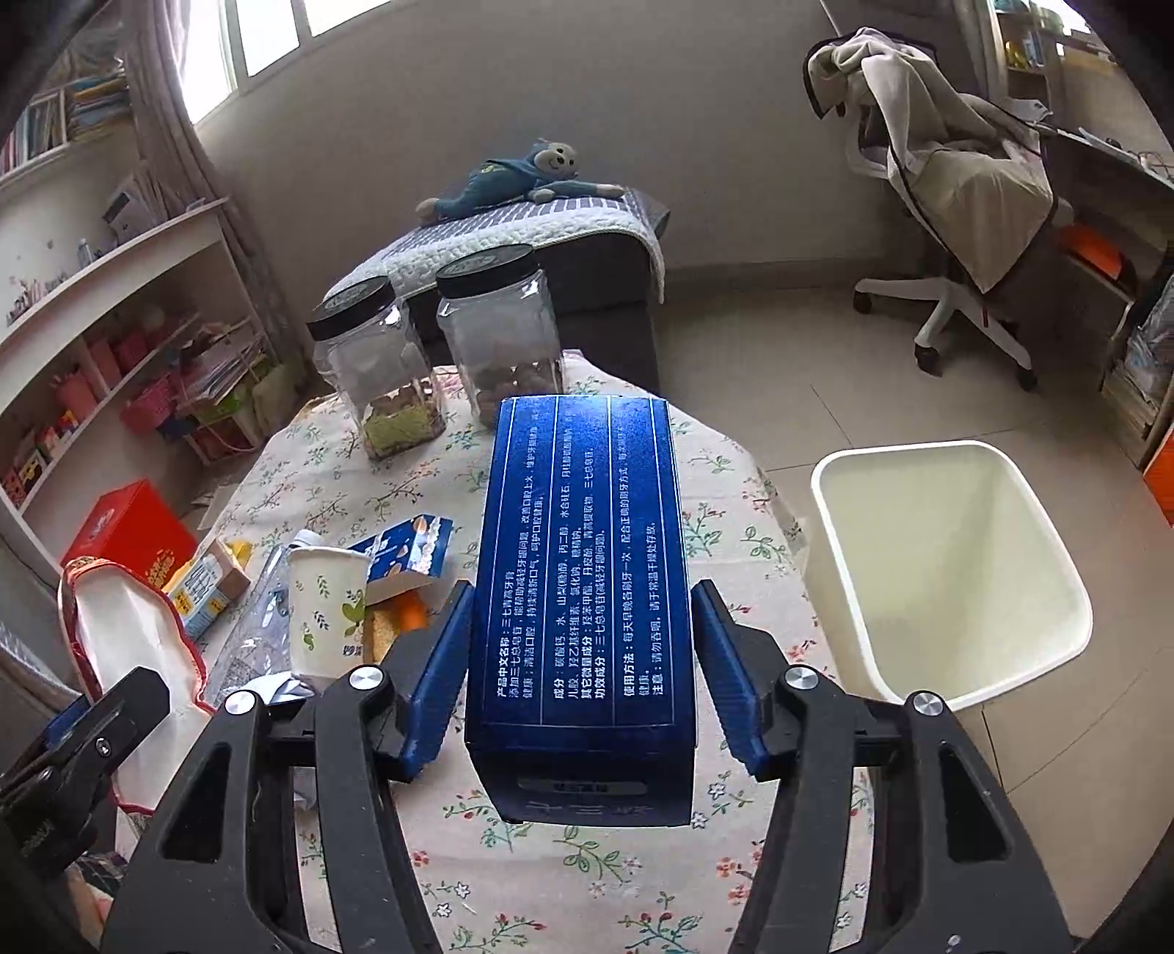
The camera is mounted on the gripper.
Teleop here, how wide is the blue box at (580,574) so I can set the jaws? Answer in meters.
0.051 m
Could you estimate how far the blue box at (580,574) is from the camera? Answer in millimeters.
106 mm
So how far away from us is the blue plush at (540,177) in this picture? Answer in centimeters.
78.8 cm
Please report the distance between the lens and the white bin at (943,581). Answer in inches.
14.9 in
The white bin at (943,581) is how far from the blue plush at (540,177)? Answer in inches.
38.6 in
